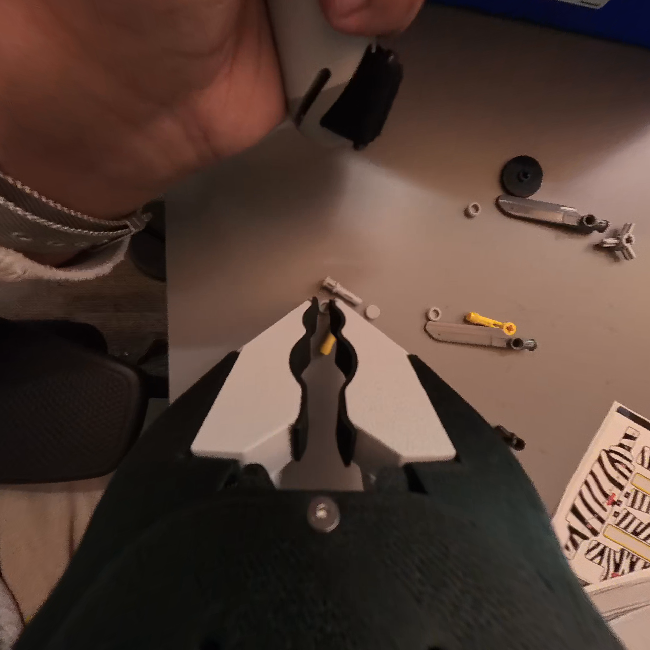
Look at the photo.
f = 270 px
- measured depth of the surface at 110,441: 6 in.
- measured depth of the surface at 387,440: 3 in.
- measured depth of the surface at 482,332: 6 in.
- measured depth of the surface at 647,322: 7 in.
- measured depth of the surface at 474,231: 6 in.
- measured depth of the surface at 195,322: 6 in.
